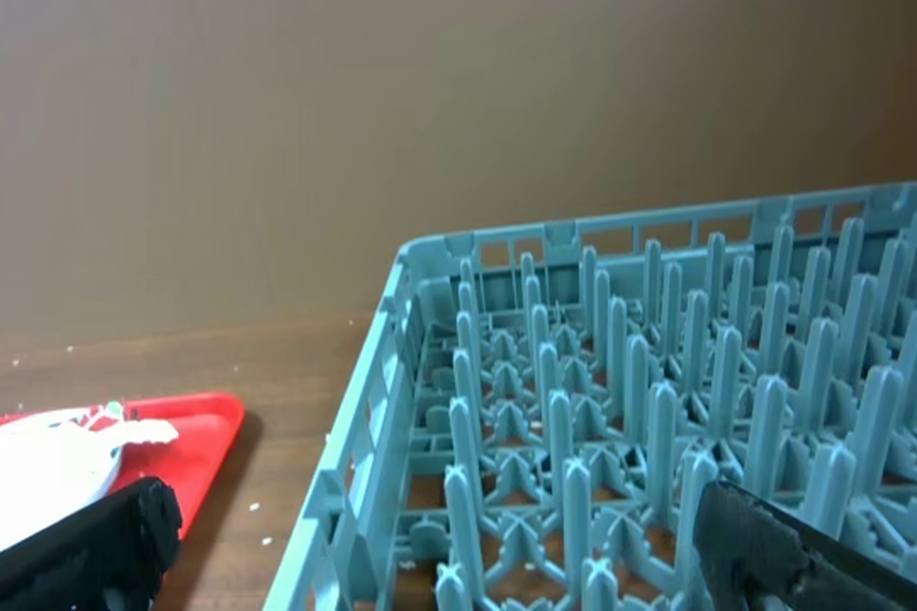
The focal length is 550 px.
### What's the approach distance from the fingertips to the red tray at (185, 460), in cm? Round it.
27 cm.

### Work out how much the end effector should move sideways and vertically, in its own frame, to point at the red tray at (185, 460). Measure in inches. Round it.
8 in left / 9 in down.

